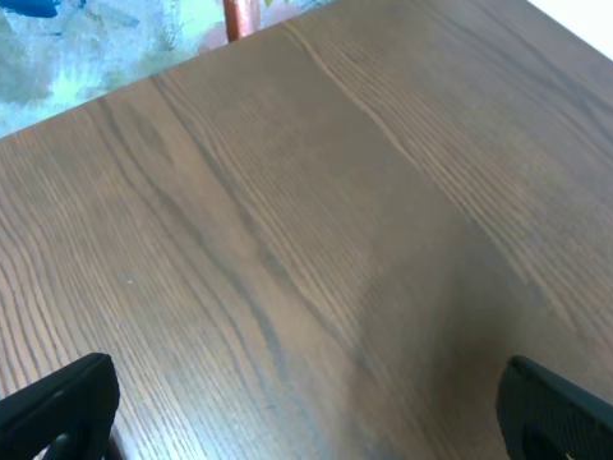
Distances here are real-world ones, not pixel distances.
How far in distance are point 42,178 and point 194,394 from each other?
291mm

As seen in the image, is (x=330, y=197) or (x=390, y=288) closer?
(x=390, y=288)

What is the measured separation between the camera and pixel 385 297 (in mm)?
394

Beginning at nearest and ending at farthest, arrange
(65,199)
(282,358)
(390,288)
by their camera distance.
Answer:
(282,358) → (390,288) → (65,199)

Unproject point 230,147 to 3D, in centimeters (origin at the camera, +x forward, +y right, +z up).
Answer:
(47.3, -8.7, 9.4)

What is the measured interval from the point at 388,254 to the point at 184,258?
202 mm

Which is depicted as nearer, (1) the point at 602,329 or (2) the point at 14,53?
(1) the point at 602,329

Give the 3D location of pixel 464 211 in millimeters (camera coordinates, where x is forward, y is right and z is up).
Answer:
(441, 167, 20)

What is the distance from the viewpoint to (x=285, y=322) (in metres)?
0.381

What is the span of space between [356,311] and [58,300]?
11.00 inches

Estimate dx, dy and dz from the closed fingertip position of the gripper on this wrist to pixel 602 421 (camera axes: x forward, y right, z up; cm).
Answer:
(-3.1, 4.7, 0.4)

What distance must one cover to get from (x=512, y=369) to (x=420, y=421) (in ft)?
0.952

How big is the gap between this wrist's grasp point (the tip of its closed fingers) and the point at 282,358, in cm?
28.2

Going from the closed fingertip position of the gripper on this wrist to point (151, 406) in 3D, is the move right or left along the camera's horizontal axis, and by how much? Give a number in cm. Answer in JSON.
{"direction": "left", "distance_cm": 12.9}

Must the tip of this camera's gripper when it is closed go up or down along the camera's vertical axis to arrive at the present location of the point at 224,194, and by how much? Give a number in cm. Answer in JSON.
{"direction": "up", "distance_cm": 7.1}

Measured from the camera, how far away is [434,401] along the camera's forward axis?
0.352 meters

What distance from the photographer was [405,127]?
493mm

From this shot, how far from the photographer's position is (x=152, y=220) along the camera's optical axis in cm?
42.6

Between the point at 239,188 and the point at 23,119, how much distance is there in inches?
11.79

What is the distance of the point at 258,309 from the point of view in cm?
38.5

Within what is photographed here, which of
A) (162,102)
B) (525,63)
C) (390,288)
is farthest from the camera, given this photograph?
(525,63)

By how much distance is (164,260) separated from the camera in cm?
40.6

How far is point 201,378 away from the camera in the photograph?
35.6cm

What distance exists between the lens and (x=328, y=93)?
515mm

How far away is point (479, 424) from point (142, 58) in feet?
1.833

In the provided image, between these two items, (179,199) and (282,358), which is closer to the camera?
(282,358)

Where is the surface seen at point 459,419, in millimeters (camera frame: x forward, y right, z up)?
(346, 128, -159)
